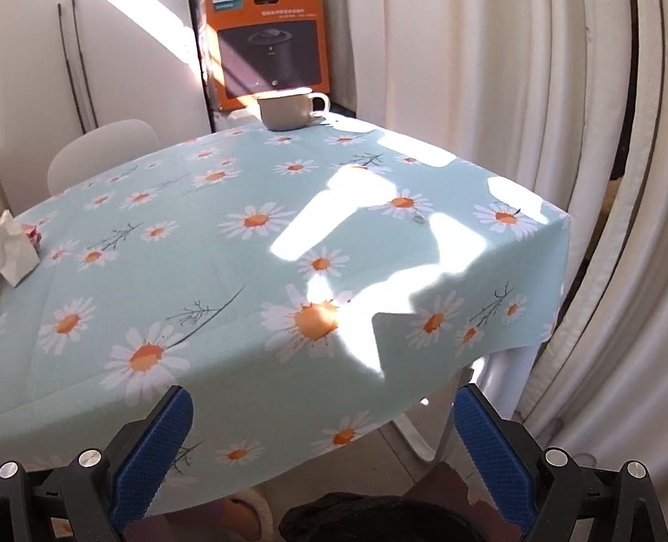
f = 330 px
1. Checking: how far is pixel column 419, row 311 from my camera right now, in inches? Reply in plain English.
The estimated depth of pixel column 419, row 311 from the camera is 8.8 inches.
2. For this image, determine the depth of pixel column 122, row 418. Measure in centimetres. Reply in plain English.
Pixel column 122, row 418 appears at a camera distance of 14.8 centimetres.
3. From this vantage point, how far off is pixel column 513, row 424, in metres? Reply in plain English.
Pixel column 513, row 424 lies at roughly 0.080 metres from the camera.
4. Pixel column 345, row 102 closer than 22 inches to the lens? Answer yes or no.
no
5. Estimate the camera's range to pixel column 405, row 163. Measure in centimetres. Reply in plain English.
Relative to the camera, pixel column 405, row 163 sits at a depth of 38.8 centimetres.
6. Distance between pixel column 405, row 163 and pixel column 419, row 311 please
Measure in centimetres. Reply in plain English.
The Euclidean distance from pixel column 405, row 163 to pixel column 419, row 311 measures 23.0 centimetres.
